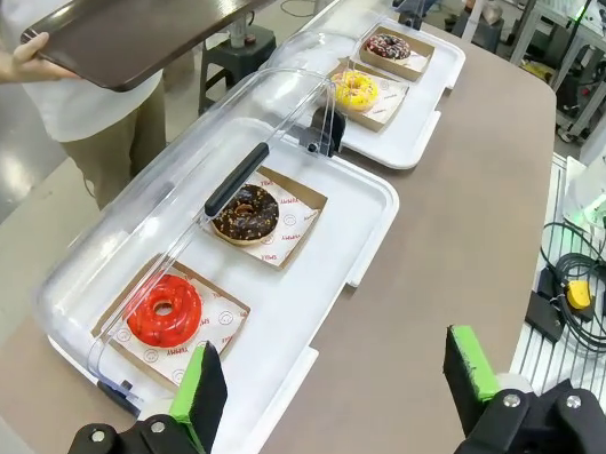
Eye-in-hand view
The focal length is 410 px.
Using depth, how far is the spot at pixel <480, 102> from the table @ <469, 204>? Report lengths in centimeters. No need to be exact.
29 cm

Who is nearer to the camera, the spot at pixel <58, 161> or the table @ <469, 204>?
The table @ <469, 204>

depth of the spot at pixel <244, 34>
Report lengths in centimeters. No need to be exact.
157 cm

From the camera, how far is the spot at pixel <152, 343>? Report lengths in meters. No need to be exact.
0.44 m

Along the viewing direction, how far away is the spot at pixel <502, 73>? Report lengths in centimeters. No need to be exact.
88 cm

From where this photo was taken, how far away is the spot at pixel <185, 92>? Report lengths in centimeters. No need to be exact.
198 cm

